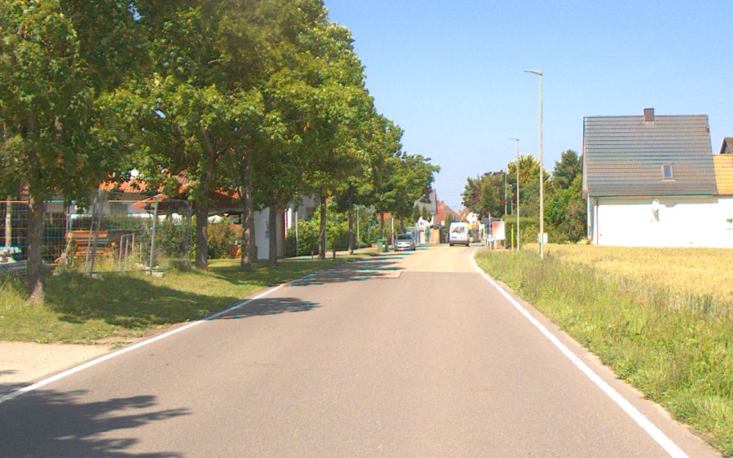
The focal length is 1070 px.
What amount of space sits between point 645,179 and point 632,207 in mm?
2355

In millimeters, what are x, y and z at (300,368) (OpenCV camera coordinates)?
(-735, 1488, 12075)

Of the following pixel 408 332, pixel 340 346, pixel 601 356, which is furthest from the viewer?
pixel 408 332

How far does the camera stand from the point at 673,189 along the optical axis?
76.8 m

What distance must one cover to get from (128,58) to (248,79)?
1360 centimetres

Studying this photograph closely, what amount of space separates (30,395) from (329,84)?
78.7ft

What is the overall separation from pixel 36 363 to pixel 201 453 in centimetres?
588

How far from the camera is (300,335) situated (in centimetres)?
1600

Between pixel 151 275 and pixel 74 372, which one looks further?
pixel 151 275

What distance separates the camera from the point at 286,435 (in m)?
8.19

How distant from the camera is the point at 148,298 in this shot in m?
22.9

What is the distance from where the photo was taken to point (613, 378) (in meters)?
11.0

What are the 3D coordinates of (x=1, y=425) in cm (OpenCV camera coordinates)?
(-287, 148, 867)

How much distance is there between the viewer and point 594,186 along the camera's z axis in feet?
256

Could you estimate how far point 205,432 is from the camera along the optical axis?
27.4ft

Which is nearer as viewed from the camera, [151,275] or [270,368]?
[270,368]

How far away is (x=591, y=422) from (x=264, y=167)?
3718cm

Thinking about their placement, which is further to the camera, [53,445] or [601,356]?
[601,356]

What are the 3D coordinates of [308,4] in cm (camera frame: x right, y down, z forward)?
(-202, -756, 3814)

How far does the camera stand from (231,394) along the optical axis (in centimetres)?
1031

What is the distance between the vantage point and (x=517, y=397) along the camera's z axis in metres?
9.84

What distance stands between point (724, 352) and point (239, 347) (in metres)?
6.21

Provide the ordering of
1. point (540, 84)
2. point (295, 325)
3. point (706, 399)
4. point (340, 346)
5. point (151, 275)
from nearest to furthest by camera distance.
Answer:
point (706, 399) < point (340, 346) < point (295, 325) < point (151, 275) < point (540, 84)
